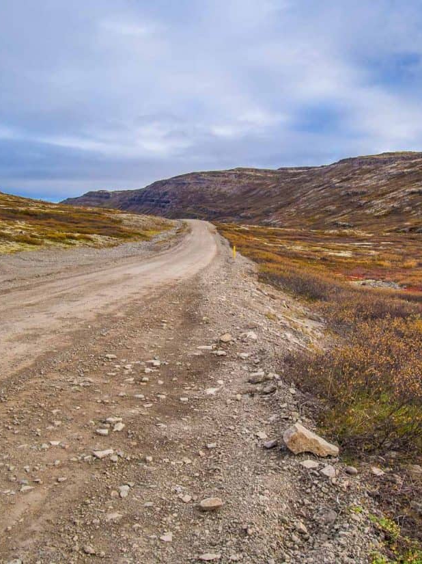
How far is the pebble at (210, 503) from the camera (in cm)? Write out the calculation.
Edges: (197, 507), (223, 501)
True size ≈ 26.0 cm
Size in pixels = √((223 - 197)² + (507 - 501)²) = 27 px
Focal length ≈ 360 px
Depth = focal length × true size / size in pixels = 360 × 26.0 / 27 = 346.7 cm
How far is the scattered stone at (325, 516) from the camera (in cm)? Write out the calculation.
Edges: (314, 519), (337, 514)
True size ≈ 24.1 cm
Size in pixels = √((337 - 314)² + (519 - 514)²) = 24 px
Depth = focal length × true size / size in pixels = 360 × 24.1 / 24 = 361.5 cm
